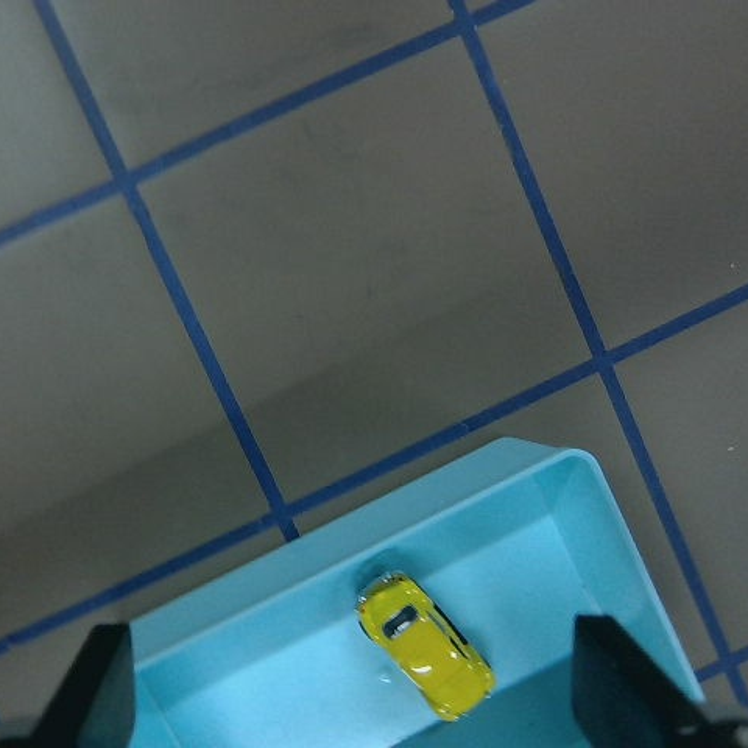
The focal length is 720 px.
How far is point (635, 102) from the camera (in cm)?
46.7
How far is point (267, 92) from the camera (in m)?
0.459
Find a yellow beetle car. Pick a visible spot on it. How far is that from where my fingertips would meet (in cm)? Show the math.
Where the fingertips would meet: pixel (349, 640), depth ≈ 16.0 cm
Yellow beetle car: pixel (404, 622), depth ≈ 45.4 cm
Forward = object depth − fingertip depth = 45.4 − 16.0 = 29.4 cm
Right of the fingertips ≈ 5.4 cm
Down from the fingertips ≈ 10.0 cm
Straight-line distance = √(forward² + right² + down²) = √(29.4² + 5.4² + 10.0²) = 31.5 cm
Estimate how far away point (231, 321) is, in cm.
47.2
